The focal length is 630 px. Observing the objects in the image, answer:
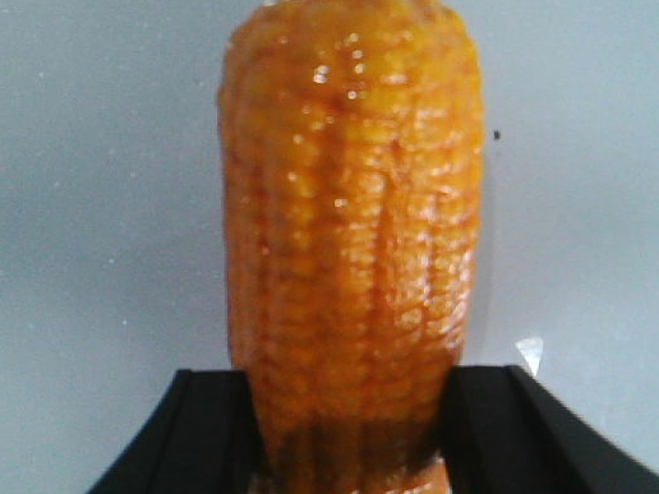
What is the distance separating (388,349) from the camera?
0.316 ft

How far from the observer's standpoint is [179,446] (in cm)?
9.0

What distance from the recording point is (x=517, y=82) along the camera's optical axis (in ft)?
0.415

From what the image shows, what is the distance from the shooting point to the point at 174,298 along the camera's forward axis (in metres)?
0.139

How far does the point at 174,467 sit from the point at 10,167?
0.261 feet

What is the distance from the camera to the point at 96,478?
151mm

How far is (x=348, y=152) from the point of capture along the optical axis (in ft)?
0.280

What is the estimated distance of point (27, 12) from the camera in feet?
0.410

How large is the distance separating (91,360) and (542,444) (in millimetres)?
101

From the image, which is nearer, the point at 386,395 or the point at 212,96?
the point at 386,395

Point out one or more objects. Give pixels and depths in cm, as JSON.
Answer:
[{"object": "corn", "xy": [355, 209], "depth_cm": 8.8}]

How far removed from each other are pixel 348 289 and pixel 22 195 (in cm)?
8.1

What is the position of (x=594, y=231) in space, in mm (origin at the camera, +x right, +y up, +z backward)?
(57, 3, -135)

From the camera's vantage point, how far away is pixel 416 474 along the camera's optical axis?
10.6cm

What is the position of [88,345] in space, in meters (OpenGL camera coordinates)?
(-0.054, -0.022, -0.144)

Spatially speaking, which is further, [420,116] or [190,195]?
[190,195]

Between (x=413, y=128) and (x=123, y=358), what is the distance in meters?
0.092
